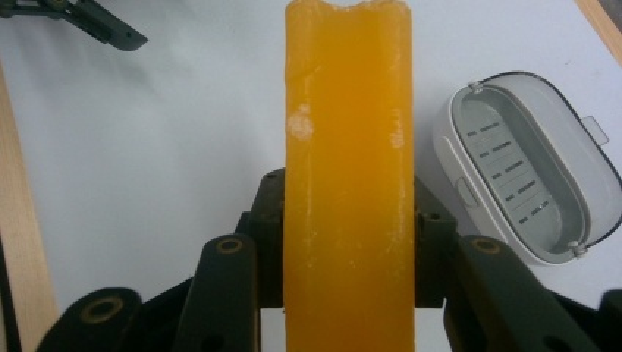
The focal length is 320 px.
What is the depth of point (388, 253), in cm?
7.3
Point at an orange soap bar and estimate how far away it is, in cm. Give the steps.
Pixel: (349, 182)
Edge pixels: (285, 176), (412, 176)
Size in pixels = 412 - 285 = 127 px
Actual size: about 3.0 cm
Depth = focal length * actual size / size in pixels = 320 * 3.0 / 127 = 7.6 cm
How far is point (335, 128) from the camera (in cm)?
7.3
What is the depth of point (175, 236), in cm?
21.2
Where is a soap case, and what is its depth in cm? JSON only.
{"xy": [525, 169], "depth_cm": 23.0}
